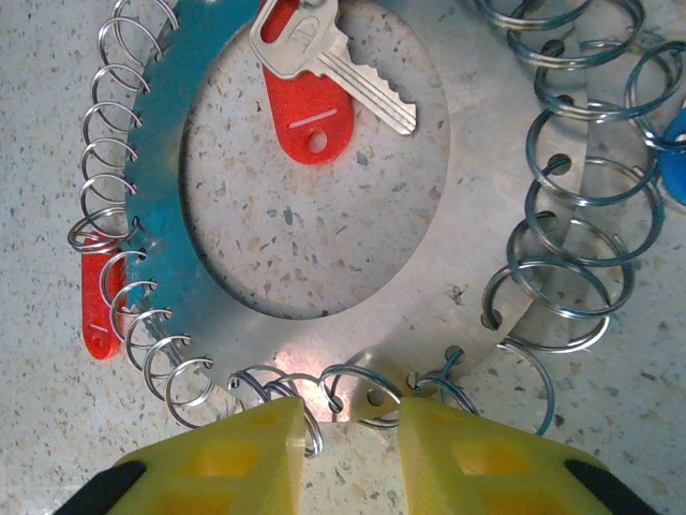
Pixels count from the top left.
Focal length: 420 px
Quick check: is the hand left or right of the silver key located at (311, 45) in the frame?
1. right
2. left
1.
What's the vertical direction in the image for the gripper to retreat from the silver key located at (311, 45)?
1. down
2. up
1.
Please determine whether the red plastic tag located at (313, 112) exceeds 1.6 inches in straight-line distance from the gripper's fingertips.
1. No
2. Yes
2.
